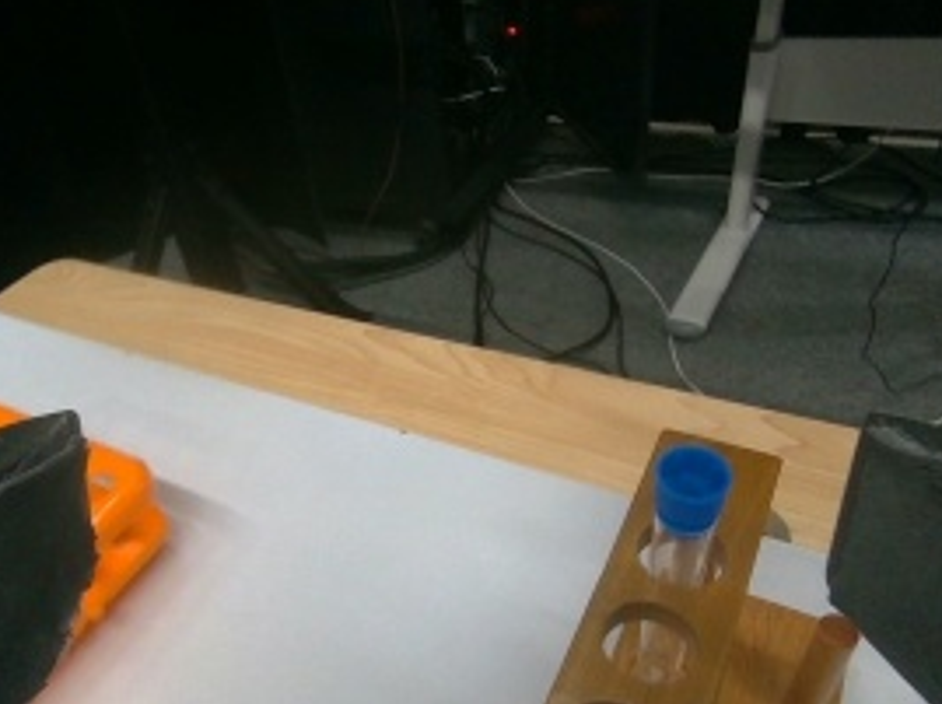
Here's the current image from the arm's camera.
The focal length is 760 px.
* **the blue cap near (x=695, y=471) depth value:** 0.18 m
